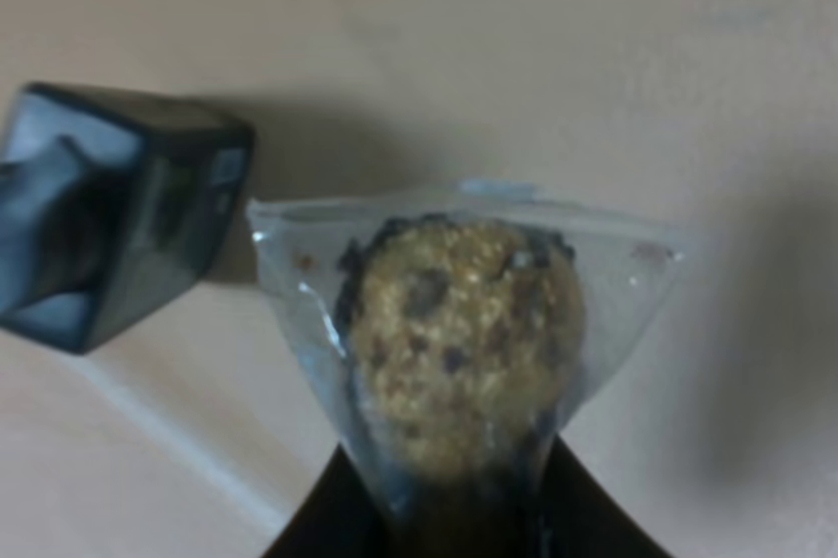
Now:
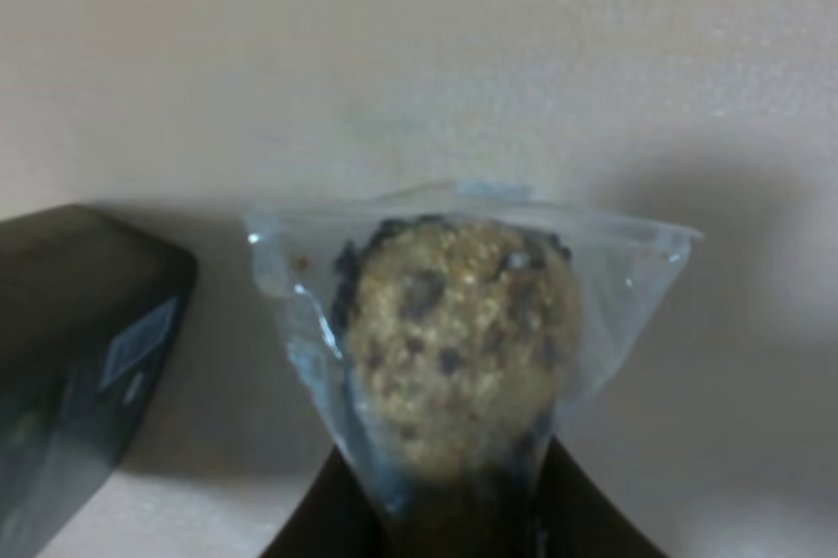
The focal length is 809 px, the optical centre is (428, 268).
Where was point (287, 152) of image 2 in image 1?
[310, 56]
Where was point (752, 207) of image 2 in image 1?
[607, 73]
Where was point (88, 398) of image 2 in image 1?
[208, 185]
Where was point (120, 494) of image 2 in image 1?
[206, 298]
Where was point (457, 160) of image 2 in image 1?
[420, 54]
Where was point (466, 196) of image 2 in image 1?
[427, 77]
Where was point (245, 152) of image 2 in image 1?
[283, 57]
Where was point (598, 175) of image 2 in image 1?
[510, 58]
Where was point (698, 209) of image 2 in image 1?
[575, 77]
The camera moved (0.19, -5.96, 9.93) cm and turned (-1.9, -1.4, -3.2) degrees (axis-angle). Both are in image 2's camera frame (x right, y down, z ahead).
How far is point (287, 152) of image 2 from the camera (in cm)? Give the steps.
Same point in image 1: (310, 56)
Lens distortion: small
With the camera's turn undone = (310, 56) rotated by (1.9, 1.4, 3.2) degrees = (342, 22)
Disparity in y = 22 − 152 = -130 px
Pixels from centre = 22 − 268 = -246 px
Depth = (focal length × move down − pixels from centre × move ahead) / disparity = (809 × (-5.96) − (-246) × 9.93) / (-130) = (-4821.64 − (-2442.78)) / (-130) = -2378.86 / (-130) = 18.3 cm
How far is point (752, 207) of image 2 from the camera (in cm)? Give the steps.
Same point in image 1: (607, 73)
Lens distortion: small
With the camera's turn undone = (607, 73) rotated by (1.9, 1.4, 3.2) degrees = (641, 54)
Disparity in y = 54 − 207 = -153 px
Pixels from centre = 54 − 268 = -214 px
Depth = (focal length × move down − pixels from centre × move ahead) / disparity = (809 × (-5.96) − (-214) × 9.93) / (-153) = (-4821.64 − (-2125.02)) / (-153) = -2696.62 / (-153) = 17.6 cm
